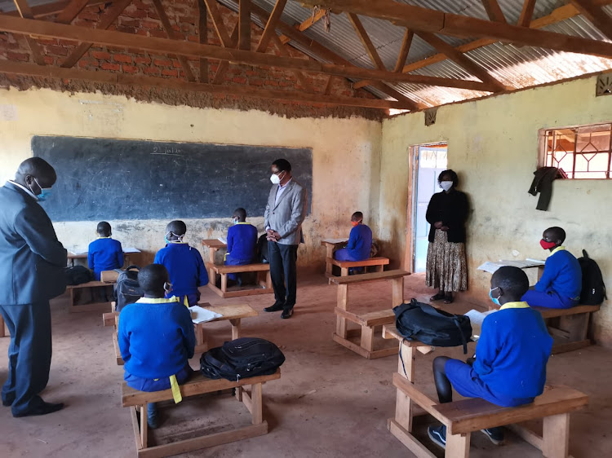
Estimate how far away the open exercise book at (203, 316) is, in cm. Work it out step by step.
Endpoints: (192, 322), (221, 314)
True span ≈ 21.3 cm
Span in the image = √((221 - 192)² + (322 - 314)²) = 30 px
Focal length ≈ 440 px
Distance from the camera = focal length × true span / span in the image = 440 × 21.3 / 30 = 312.4 cm
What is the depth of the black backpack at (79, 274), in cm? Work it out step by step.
Endpoints: (65, 275), (93, 275)
True span ≈ 30.7 cm
Span in the image = 93 - 65 = 28 px
Distance from the camera = focal length × true span / span in the image = 440 × 30.7 / 28 = 482.4 cm
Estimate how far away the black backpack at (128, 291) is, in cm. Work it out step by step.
Endpoints: (135, 265), (118, 311)
True span ≈ 38.0 cm
Span in the image = √((135 - 118)² + (311 - 265)²) = 49 px
Distance from the camera = focal length × true span / span in the image = 440 × 38.0 / 49 = 341.2 cm
